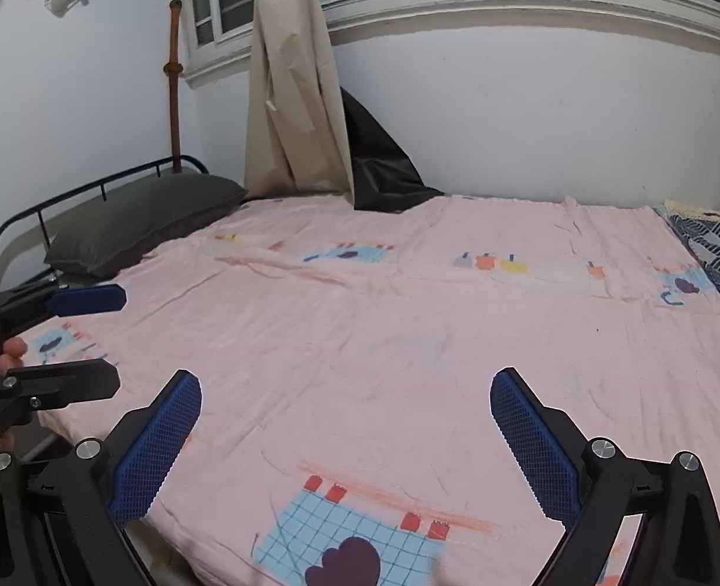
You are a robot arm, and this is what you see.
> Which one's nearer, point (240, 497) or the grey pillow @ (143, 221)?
Point (240, 497)
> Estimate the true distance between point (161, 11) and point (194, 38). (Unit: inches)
8.2 inches
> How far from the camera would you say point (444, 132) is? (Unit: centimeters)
89.8 centimeters
